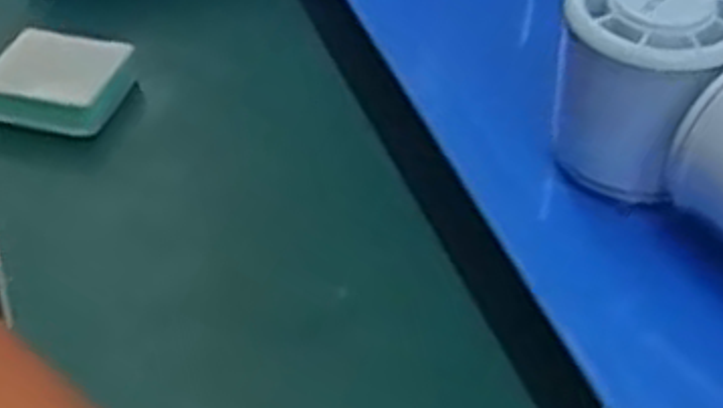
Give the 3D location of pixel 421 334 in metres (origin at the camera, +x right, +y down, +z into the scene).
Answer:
(0.017, 0.038, 0.366)

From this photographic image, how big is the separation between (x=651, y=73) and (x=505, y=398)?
0.10 m

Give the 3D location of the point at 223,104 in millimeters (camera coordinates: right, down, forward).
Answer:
(-49, -35, 454)

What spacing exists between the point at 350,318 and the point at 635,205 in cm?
9.6

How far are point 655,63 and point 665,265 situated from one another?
0.215 ft

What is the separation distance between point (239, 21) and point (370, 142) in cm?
9.0

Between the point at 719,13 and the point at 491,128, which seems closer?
the point at 719,13

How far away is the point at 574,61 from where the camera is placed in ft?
1.23

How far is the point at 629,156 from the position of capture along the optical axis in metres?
0.38

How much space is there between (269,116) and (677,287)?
6.14 inches

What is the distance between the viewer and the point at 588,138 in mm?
390

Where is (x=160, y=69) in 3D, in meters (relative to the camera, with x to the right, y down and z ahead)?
(-0.072, -0.048, 0.464)

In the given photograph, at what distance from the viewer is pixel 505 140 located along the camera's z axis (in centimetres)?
48.1

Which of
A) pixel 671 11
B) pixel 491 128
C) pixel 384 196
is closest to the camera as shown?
pixel 671 11

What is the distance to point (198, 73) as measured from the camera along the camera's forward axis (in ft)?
1.52

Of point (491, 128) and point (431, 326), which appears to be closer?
point (431, 326)

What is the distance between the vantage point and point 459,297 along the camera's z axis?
1.207ft

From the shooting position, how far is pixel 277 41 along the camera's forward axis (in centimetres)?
47.4

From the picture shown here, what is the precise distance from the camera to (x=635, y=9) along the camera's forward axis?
1.217ft

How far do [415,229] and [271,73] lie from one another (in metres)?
0.10

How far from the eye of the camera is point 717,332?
14.69 inches

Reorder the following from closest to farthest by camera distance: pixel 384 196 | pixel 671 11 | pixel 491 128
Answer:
pixel 671 11 → pixel 384 196 → pixel 491 128
